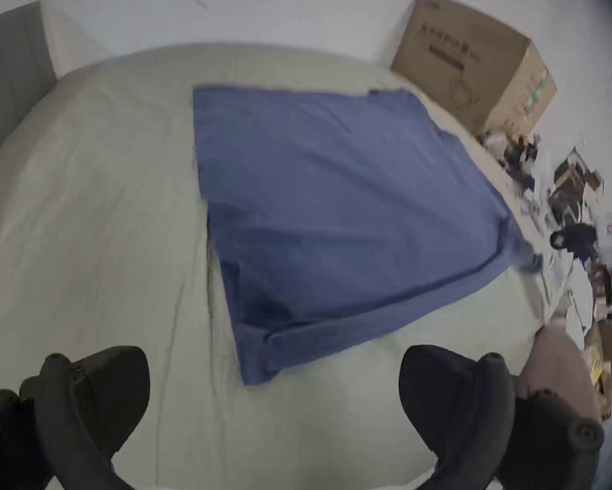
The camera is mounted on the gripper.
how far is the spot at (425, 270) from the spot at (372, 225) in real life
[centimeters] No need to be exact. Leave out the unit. 9
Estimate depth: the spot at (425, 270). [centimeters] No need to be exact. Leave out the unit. 28
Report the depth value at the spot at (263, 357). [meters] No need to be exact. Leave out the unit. 0.17
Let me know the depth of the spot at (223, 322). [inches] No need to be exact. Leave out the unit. 7
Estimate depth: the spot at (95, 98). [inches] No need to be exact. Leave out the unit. 12
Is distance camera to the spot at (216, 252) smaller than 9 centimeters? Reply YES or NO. NO
